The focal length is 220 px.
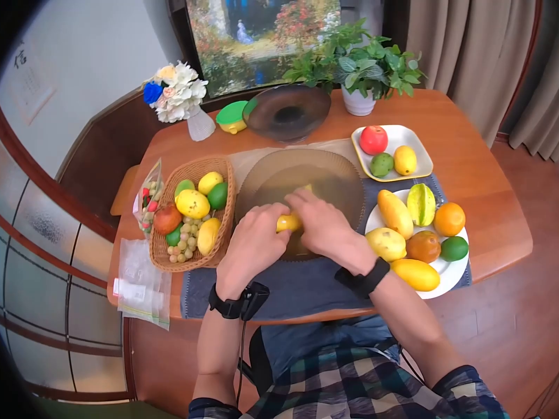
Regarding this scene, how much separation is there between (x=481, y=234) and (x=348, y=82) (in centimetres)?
50.4

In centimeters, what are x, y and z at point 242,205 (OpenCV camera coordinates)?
(-8.6, -0.9, 50.0)

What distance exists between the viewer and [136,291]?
0.46 metres

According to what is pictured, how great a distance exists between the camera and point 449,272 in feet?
1.08

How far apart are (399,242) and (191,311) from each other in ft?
1.53

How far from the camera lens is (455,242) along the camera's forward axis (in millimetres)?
319

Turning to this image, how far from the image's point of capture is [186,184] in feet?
1.75

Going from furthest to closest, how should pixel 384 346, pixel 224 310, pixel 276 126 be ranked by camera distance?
1. pixel 276 126
2. pixel 384 346
3. pixel 224 310

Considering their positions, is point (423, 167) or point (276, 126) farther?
point (276, 126)

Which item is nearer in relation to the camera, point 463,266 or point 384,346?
point 463,266

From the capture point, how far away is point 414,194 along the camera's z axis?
0.40 m

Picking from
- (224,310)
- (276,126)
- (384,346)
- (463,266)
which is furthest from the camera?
(276,126)

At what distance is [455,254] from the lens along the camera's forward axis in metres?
0.32

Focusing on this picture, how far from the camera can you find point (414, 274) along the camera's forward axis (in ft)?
1.01

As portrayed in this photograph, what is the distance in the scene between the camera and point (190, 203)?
0.45 metres

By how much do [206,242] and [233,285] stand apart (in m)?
0.18

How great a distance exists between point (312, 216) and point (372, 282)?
0.442 feet

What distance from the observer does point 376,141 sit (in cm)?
48.4

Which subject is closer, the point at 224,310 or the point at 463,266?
the point at 224,310

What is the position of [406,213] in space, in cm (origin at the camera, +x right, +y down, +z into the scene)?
(25.1, 0.9, 37.7)

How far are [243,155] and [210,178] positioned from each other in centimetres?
14.2

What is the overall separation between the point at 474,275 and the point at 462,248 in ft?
0.33

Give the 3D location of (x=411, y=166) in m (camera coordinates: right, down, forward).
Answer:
(0.309, -0.103, 0.434)
